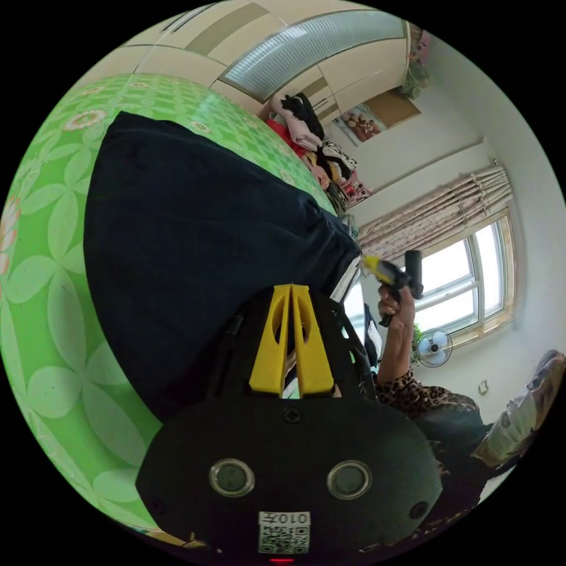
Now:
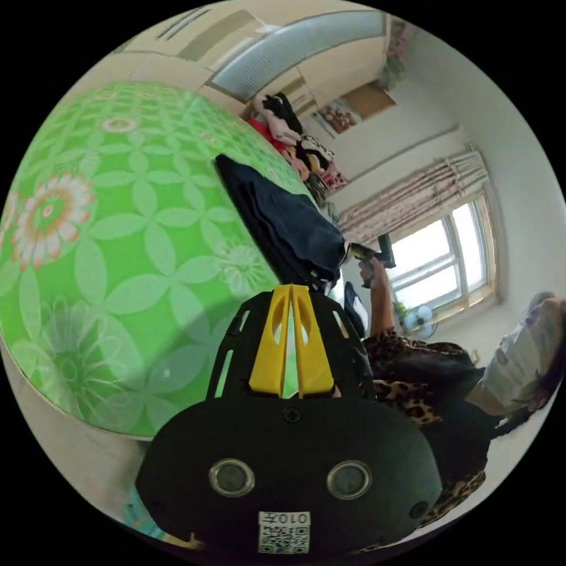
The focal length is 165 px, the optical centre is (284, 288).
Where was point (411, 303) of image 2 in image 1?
[426, 327]
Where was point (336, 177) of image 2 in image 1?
[357, 188]
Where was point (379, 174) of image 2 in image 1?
[403, 187]
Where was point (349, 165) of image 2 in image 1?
[372, 176]
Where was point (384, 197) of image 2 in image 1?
[407, 212]
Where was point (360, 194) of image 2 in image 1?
[382, 207]
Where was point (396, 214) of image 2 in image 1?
[419, 232]
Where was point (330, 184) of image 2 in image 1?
[351, 195]
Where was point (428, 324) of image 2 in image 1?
[442, 350]
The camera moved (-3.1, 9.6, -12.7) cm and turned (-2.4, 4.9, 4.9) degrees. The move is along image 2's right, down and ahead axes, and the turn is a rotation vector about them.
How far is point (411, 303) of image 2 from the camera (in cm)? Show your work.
Same point in image 1: (426, 327)
Lens distortion: too large to triangulate
Depth by eye ≈ 338.3 cm
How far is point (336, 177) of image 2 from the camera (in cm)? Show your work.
Same point in image 1: (357, 188)
Lens distortion: too large to triangulate
Depth by eye ≈ 231.4 cm
